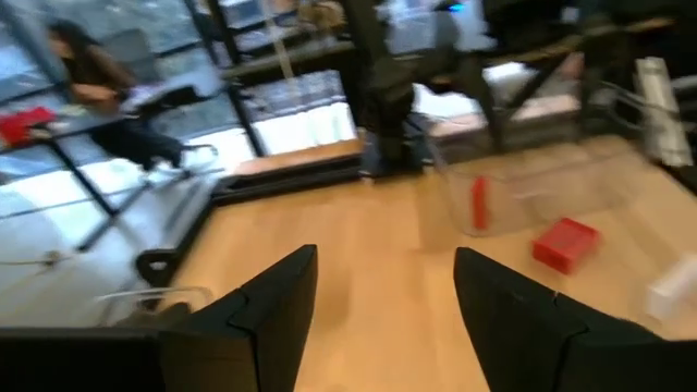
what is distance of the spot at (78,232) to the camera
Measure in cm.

265.0

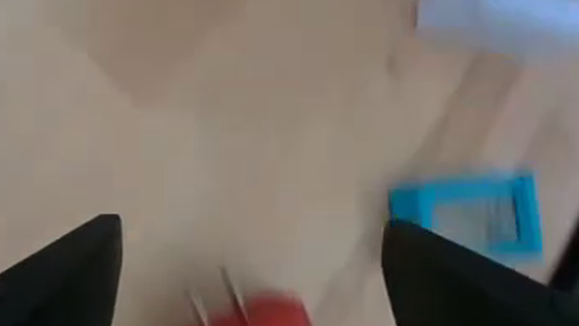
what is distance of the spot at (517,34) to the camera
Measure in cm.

24.0

